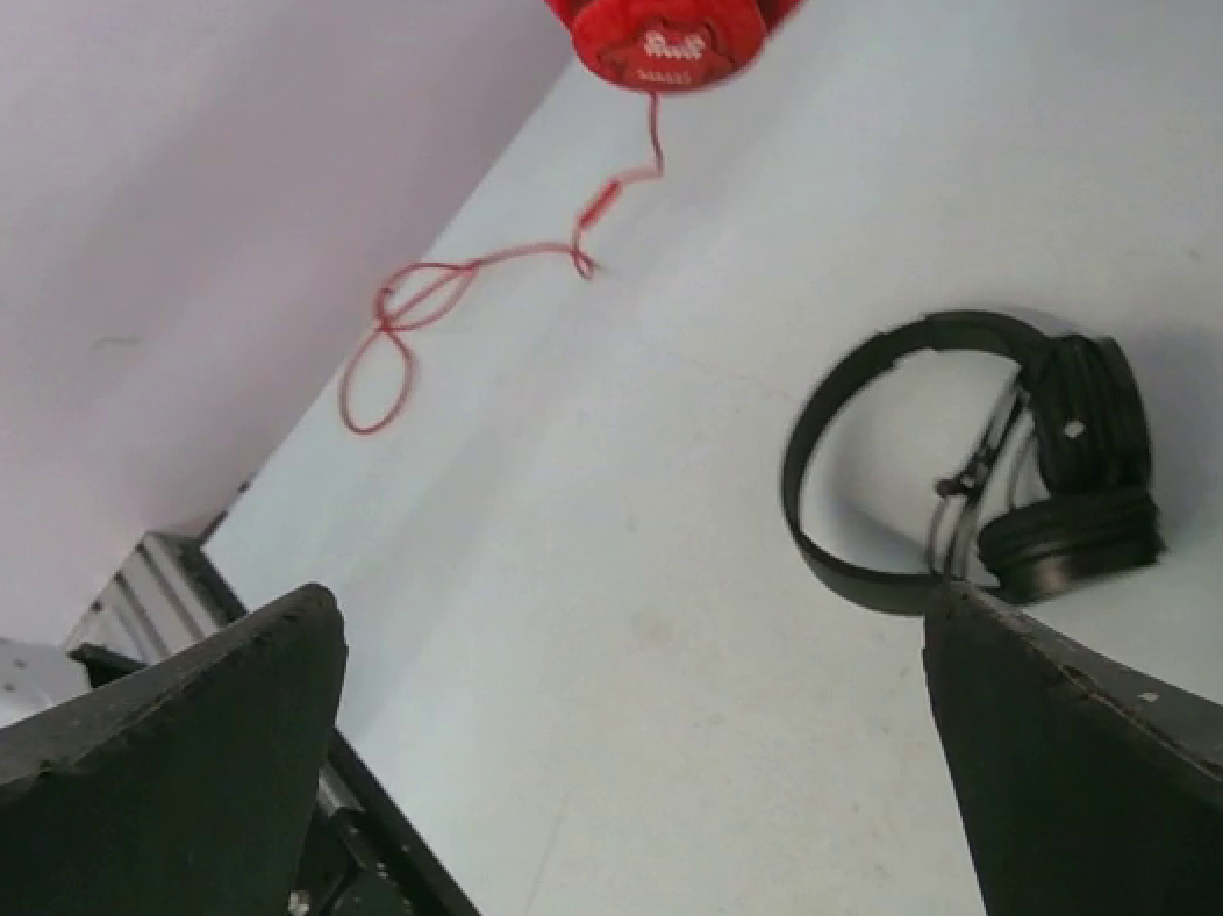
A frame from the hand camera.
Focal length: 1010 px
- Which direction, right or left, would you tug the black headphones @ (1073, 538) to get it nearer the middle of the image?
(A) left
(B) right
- A
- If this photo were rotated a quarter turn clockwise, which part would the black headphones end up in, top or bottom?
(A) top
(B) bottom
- B
